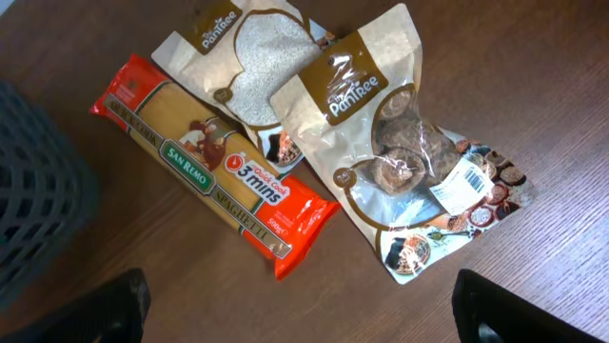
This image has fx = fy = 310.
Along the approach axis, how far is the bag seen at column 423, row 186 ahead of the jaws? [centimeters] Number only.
19.5
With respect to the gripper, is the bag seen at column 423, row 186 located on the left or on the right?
right
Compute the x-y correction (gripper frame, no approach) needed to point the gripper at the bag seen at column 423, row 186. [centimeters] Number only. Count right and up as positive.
[11.7, -6.6]
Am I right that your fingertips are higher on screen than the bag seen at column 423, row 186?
no
